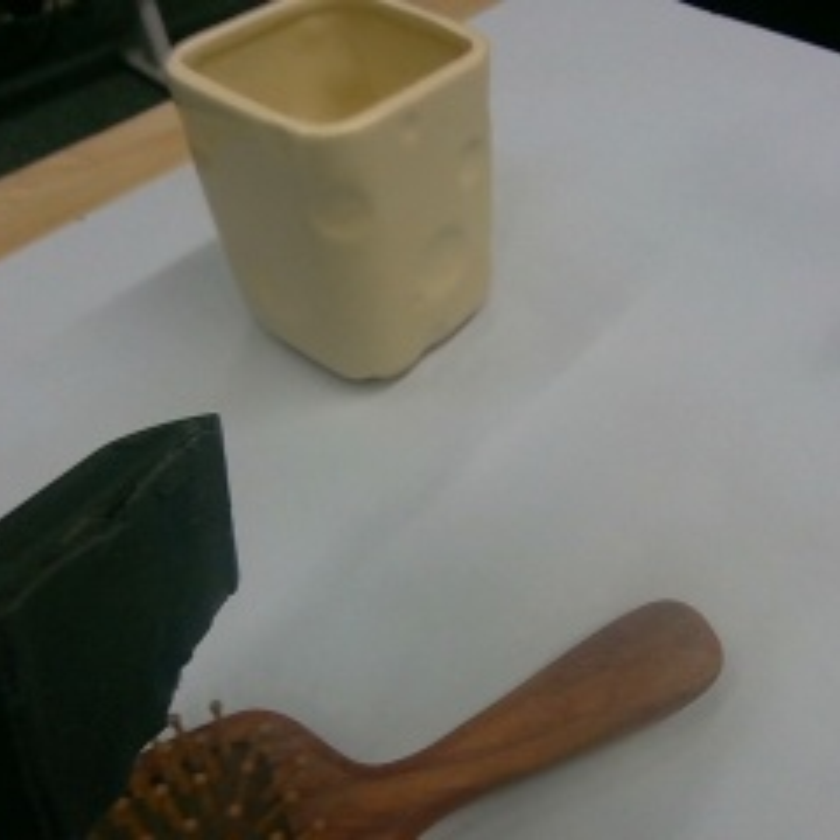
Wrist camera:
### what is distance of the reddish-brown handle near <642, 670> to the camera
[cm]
21.1 cm.

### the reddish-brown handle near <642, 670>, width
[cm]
2.2 cm.

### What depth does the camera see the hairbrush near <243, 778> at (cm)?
19.0 cm.

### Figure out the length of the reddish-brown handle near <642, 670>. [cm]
9.3 cm.

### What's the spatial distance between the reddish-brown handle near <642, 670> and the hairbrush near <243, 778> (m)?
0.108 m.

